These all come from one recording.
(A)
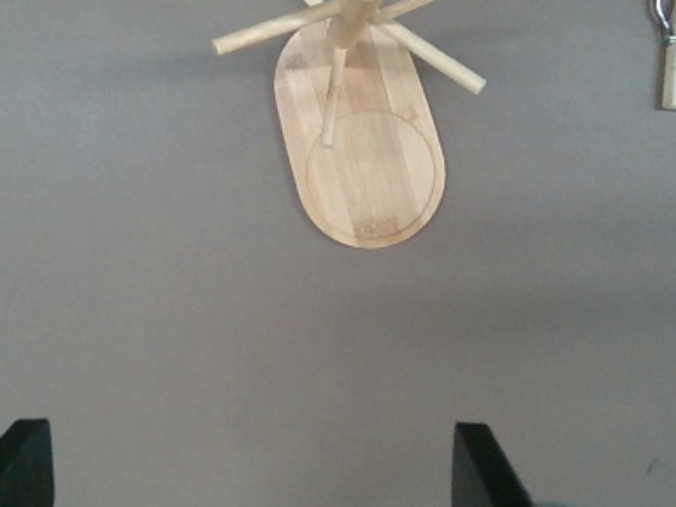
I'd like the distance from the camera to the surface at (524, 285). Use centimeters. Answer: About 66.7cm.
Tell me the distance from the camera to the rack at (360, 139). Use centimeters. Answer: Around 62.3cm.
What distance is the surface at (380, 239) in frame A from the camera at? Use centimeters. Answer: It's 64.0cm away.
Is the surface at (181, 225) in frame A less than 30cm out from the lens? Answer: No
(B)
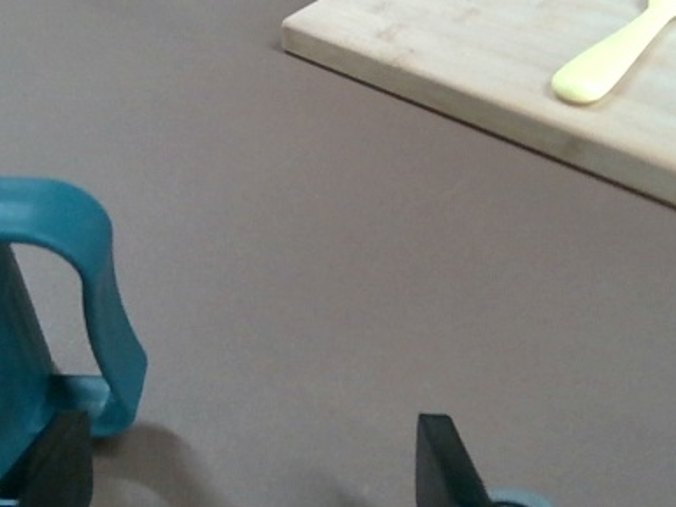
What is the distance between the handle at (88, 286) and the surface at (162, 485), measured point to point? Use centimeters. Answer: Looks like 6.8cm.
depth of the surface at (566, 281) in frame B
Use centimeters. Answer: I'd say 23.5cm.
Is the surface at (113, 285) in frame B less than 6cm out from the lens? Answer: No
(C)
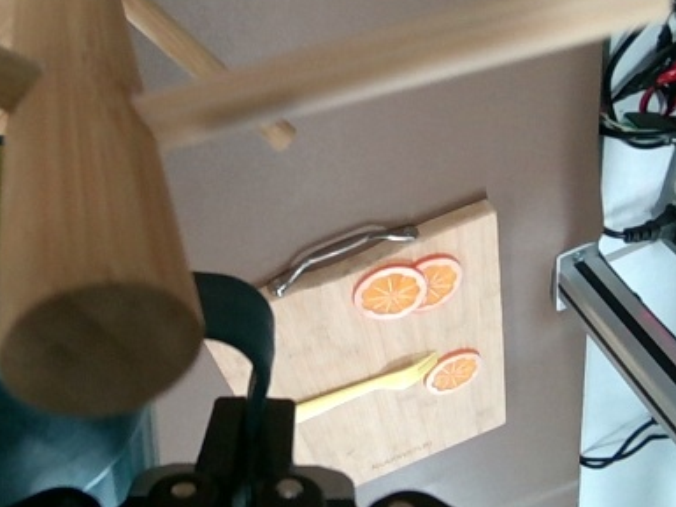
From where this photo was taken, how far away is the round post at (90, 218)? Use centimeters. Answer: That's 8.6cm.
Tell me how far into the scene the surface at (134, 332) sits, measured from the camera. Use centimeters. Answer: It's 8.4cm away.
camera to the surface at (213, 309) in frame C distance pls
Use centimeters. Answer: 13.1cm, roughly.
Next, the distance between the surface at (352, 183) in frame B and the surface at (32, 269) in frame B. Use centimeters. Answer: Estimated: 12.3cm.
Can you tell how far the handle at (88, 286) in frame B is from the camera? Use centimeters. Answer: Maybe 13.9cm.
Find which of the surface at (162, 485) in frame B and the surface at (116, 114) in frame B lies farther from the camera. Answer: I think the surface at (116, 114) in frame B.
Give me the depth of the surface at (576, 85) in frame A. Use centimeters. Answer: 64.0cm.
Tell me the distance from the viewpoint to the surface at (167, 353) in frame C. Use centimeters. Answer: Close to 8.7cm.
